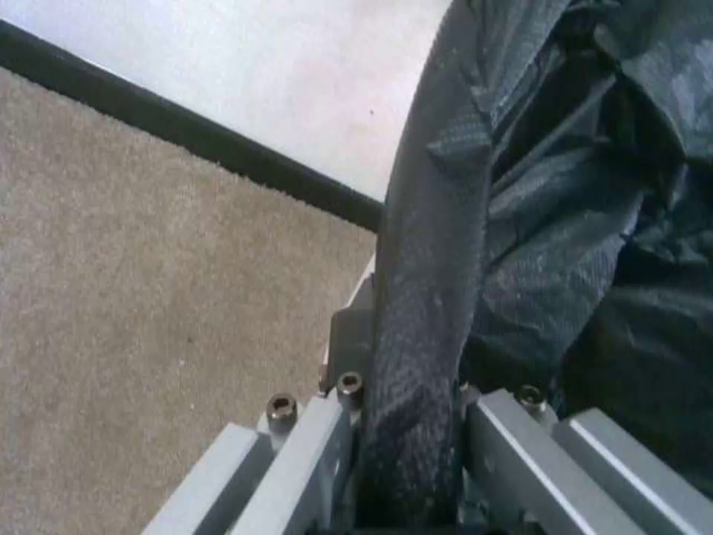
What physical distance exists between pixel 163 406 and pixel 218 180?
0.791 feet

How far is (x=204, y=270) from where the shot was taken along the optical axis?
1.547 feet

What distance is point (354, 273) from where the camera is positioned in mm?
582

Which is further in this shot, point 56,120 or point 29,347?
point 56,120

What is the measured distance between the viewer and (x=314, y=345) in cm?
51.3

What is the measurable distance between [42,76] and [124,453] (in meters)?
0.35

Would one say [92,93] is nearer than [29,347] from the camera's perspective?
No

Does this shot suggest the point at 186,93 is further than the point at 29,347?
Yes

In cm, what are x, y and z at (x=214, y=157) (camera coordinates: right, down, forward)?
(-20.2, -12.1, 51.8)

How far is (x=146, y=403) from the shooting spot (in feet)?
1.30

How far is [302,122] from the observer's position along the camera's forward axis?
0.48m

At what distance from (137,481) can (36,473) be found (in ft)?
0.28

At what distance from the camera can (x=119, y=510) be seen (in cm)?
36.1

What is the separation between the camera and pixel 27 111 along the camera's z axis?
43.0cm

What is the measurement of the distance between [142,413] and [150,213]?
0.611 feet

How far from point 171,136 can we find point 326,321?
287 mm

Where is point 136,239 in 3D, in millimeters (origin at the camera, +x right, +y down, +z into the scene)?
(-269, -29, 443)

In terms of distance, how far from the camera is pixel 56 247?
0.40 m

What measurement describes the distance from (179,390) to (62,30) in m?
0.34

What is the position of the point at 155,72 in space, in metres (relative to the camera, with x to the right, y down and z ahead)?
(-0.246, -0.183, 0.443)

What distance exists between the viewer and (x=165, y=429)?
0.40 metres
